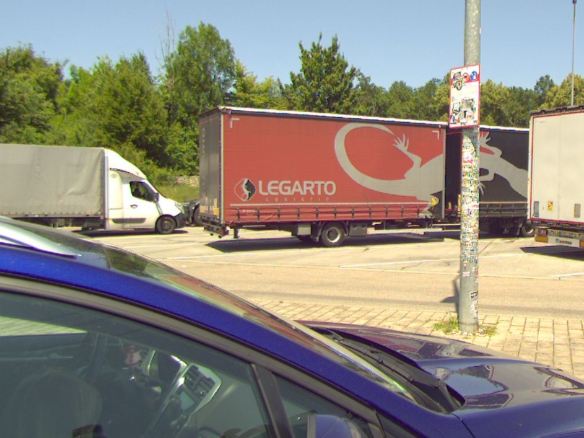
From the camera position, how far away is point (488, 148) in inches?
835

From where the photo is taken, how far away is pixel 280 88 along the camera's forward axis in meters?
46.1

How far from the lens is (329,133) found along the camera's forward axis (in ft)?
62.2

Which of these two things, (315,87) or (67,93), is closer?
(315,87)

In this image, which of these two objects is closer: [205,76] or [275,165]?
[275,165]

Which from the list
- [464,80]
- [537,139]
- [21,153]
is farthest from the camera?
[21,153]

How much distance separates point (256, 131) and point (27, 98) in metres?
30.3

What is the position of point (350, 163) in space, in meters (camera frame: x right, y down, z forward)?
(1.87, -1.67, 19.25)

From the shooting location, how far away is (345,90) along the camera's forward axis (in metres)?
45.1

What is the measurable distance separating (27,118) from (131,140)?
705 centimetres

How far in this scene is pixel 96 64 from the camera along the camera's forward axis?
46.3 metres

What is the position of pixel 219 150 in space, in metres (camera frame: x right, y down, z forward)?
(-1.97, -1.86, 17.80)

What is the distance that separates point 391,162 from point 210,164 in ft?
18.9

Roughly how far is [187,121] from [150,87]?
4634mm

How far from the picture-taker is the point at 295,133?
18.5 m

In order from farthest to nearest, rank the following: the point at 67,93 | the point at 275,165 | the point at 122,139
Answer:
the point at 67,93 > the point at 122,139 > the point at 275,165

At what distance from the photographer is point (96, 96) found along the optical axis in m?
40.1

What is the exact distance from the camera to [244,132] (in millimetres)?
18012

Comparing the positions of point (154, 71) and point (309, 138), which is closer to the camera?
point (309, 138)

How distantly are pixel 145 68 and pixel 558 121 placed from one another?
37.9 meters

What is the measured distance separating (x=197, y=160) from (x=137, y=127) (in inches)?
764

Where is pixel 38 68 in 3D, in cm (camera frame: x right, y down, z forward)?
(-1752, -1020, 4633)

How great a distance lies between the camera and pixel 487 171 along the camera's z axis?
21288 mm
